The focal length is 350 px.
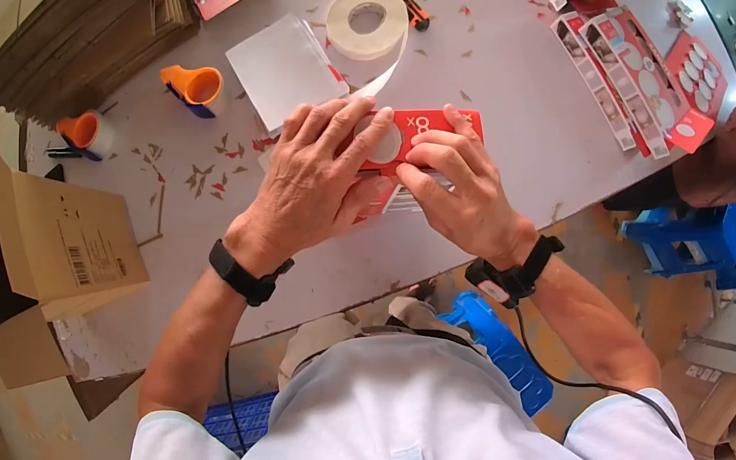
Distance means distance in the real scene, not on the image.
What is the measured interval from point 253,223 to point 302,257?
1.080 feet

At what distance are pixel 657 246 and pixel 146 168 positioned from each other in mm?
1992

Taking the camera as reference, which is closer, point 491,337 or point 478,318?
point 491,337

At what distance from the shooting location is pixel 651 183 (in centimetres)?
143.9

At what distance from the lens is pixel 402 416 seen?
0.884 ft

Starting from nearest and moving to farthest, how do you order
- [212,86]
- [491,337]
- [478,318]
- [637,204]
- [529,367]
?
[212,86]
[529,367]
[491,337]
[478,318]
[637,204]

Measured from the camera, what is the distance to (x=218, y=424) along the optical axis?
1158 mm

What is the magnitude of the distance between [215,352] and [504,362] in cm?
77.5

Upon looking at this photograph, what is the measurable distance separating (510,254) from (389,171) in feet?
0.472

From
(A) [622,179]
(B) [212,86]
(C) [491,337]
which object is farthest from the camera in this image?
(C) [491,337]

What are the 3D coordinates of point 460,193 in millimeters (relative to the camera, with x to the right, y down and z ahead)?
(78, -30, 289)

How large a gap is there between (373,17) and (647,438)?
820mm

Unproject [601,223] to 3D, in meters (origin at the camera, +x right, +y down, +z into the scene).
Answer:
(1.148, -0.007, 1.477)

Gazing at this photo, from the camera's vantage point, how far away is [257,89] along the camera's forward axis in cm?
58.0

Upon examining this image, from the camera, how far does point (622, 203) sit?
1.464m

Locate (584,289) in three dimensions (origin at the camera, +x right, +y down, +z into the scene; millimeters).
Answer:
(213, 65, 304)

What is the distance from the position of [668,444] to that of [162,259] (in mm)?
802

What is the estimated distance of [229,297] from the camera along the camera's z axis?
303 millimetres

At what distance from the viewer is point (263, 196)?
31.9 centimetres

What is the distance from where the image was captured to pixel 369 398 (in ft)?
0.977

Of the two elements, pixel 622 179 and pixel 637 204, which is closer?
pixel 622 179

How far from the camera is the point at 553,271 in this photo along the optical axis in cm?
31.6

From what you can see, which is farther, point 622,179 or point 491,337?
point 491,337
